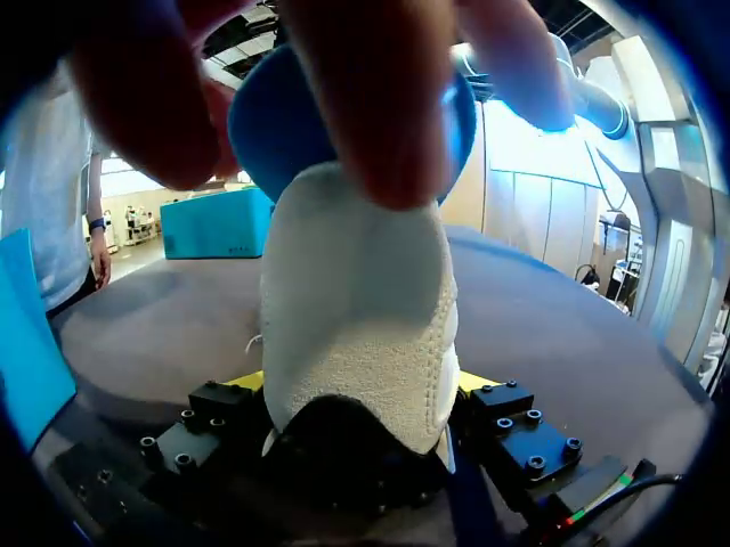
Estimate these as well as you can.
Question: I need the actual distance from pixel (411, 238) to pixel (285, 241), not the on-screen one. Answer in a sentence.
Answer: Between pixel (411, 238) and pixel (285, 241), the distance is 4.0 cm.

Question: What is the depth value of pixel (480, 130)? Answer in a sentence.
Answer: The depth of pixel (480, 130) is 170.9 cm.

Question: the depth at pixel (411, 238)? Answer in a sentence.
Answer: The depth of pixel (411, 238) is 7.2 cm.

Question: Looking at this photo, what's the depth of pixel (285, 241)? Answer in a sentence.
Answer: The depth at pixel (285, 241) is 7.5 cm.

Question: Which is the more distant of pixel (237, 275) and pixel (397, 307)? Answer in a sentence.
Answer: Of pixel (237, 275) and pixel (397, 307), the one with the larger depth is pixel (237, 275).

